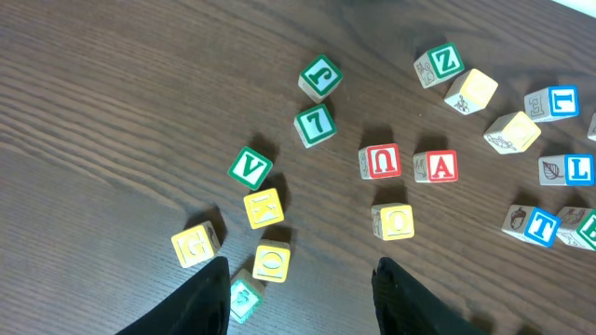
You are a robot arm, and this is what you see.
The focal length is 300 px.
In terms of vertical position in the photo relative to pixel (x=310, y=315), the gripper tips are further up.
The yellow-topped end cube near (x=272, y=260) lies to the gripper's left.
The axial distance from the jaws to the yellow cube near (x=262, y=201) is 15.9 centimeters.
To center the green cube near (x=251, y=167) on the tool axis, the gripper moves 4.3 centimeters left and 4.7 centimeters down.
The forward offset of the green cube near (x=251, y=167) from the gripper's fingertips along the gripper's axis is 17.3 centimeters.
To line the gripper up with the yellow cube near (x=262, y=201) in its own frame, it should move 3.3 centimeters left and 7.4 centimeters down.
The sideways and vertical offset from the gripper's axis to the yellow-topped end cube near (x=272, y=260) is 2.4 centimeters left and 11.9 centimeters down.
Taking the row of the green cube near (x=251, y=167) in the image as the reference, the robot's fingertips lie below it.
